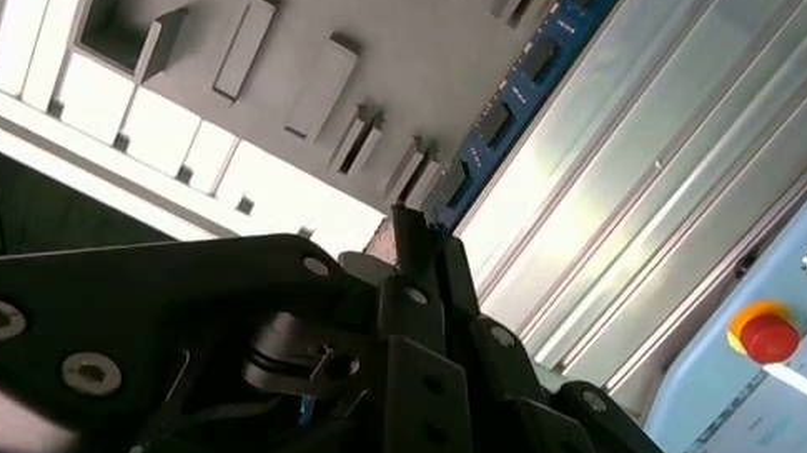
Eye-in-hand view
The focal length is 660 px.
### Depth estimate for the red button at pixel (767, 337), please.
around 37.6 cm

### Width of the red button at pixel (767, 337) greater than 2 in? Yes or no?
no

